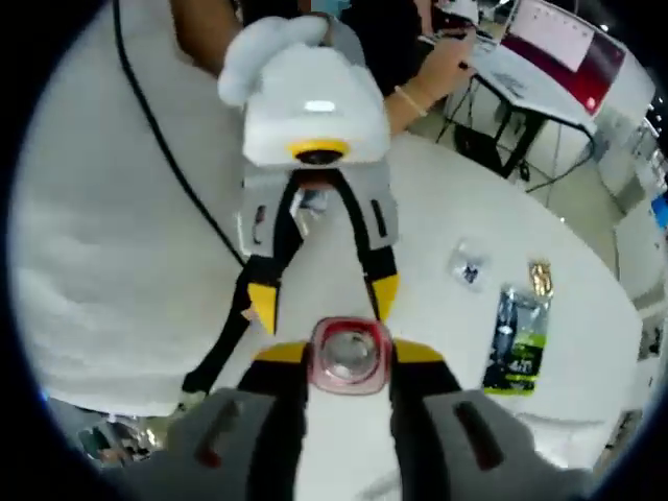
Q: Of pixel [426, 292] and pixel [372, 354], which is a longer way from the camera?
A: pixel [426, 292]
Q: How far away does pixel [448, 145] sit from the point where this was shot? Answer in cm. Digits only.
A: 140.7
Q: Based on this photo, what's the distance between pixel [372, 354] and pixel [249, 247]? Answer in cm. Digits only.
A: 9.0
Q: does pixel [307, 325] exceed 10 cm in distance from the camera
A: Yep
